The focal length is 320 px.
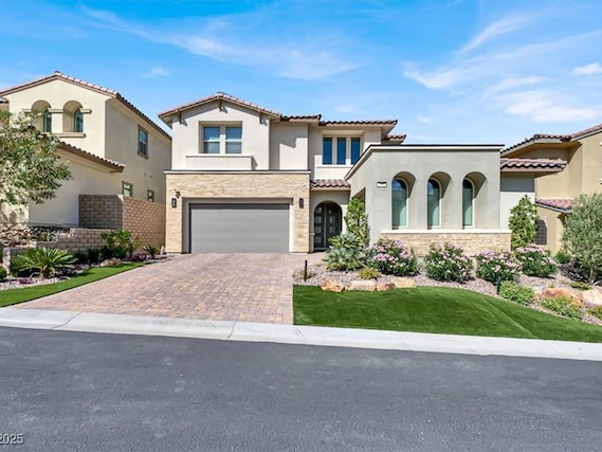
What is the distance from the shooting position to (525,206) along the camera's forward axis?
13.7m

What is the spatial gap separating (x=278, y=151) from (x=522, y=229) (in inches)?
510

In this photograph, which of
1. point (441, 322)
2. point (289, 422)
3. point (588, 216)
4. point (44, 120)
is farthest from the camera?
point (44, 120)

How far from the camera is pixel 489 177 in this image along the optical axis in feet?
41.5

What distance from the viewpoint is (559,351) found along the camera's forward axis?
224 inches

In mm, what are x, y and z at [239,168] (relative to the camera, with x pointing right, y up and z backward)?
(-3446, 3207, -17985)

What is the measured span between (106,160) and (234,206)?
6832 mm

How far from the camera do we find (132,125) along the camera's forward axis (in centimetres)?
2029

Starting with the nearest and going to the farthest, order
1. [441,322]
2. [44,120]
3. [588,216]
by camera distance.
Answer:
[441,322] → [588,216] → [44,120]

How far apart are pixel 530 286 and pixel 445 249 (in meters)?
2.75

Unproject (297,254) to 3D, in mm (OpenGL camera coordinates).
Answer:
(-172, -1518, -17032)

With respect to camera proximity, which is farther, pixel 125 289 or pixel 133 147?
pixel 133 147

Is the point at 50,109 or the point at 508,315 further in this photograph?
the point at 50,109

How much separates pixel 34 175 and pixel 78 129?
9524mm

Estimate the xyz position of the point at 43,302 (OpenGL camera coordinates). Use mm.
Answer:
(-6082, -1801, -7603)

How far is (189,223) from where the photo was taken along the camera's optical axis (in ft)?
57.6

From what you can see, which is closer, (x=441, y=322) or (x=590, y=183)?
(x=441, y=322)

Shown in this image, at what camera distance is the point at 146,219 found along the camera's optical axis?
1807cm

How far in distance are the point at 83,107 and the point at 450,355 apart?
829 inches

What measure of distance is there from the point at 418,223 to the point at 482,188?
10.2ft

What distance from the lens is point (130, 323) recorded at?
21.0 ft

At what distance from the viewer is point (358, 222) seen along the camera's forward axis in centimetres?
1439

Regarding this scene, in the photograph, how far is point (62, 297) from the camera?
26.3 feet
